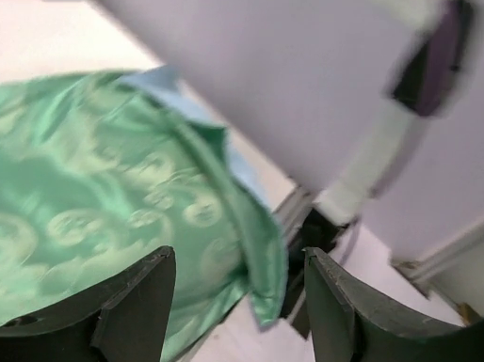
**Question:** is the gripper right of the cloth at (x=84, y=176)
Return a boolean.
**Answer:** true

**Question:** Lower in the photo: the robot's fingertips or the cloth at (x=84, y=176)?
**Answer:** the robot's fingertips

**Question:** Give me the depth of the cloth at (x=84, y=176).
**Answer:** 437 mm

